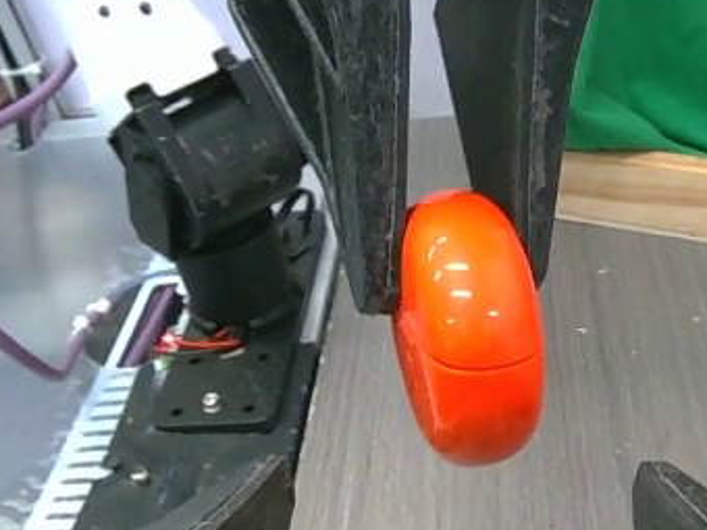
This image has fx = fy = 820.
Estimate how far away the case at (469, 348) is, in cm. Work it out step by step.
True size ~ 4.7 cm
Endpoints: (452, 190), (483, 464)
Size in the image = sqrt((483 - 452)**2 + (464 - 190)**2) = 276 px
Depth = focal length * true size / size in the image = 820 * 4.7 / 276 = 14.0 cm
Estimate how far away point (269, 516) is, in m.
0.139
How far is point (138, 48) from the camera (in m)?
0.373
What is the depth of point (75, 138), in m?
0.704
